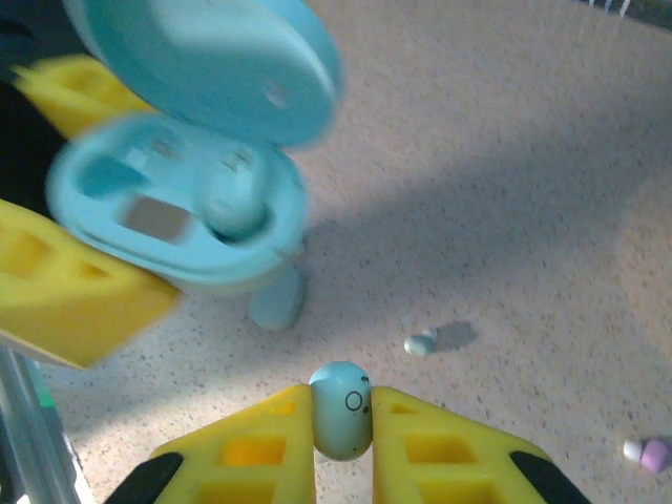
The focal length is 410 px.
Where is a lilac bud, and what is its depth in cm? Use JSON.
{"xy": [652, 454], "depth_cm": 25.5}
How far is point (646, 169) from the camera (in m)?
0.360
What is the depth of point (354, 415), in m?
0.090
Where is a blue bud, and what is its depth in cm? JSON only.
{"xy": [341, 421], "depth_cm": 8.9}
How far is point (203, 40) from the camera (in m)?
0.086
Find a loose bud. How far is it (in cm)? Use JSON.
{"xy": [420, 342], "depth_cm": 31.6}
